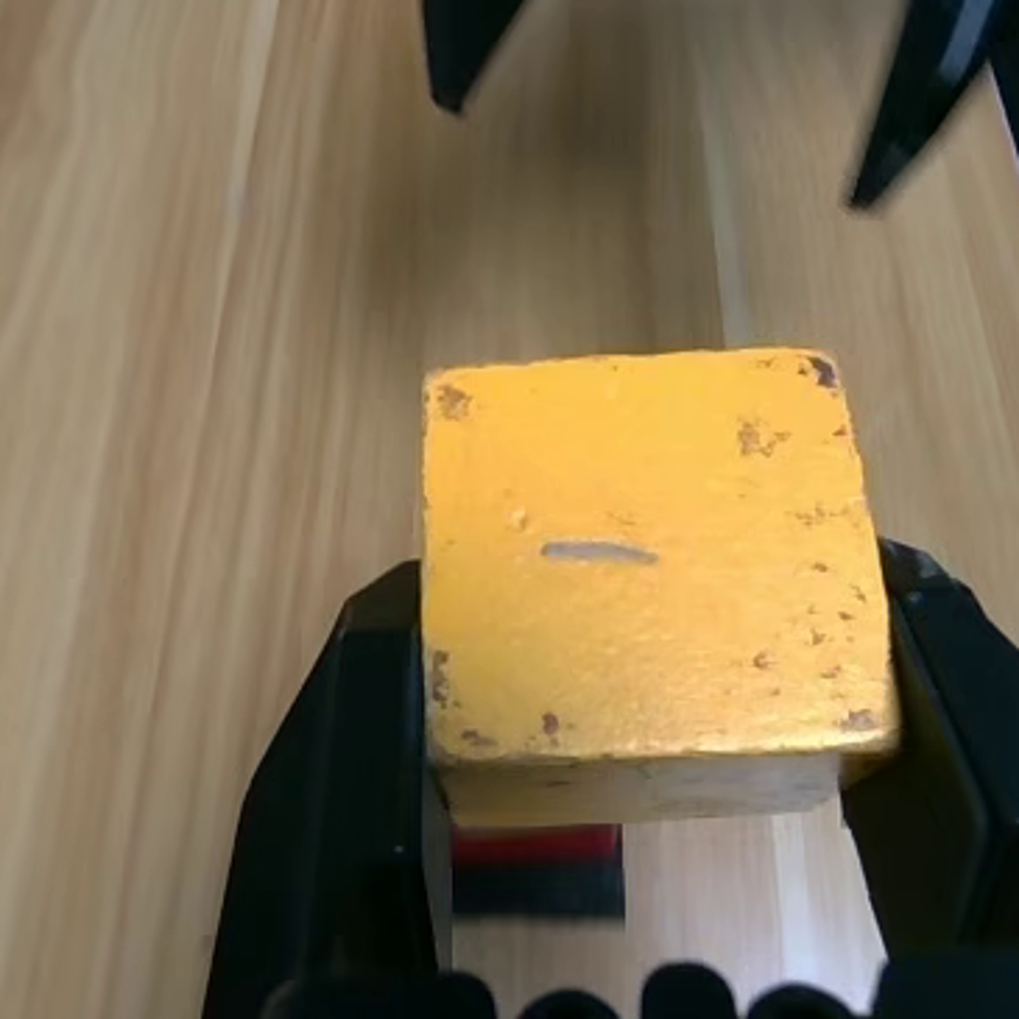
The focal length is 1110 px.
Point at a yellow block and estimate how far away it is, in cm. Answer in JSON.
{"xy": [657, 615], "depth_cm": 10.3}
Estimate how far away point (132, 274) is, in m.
0.320
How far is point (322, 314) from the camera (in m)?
0.311
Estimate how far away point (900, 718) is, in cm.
9.7
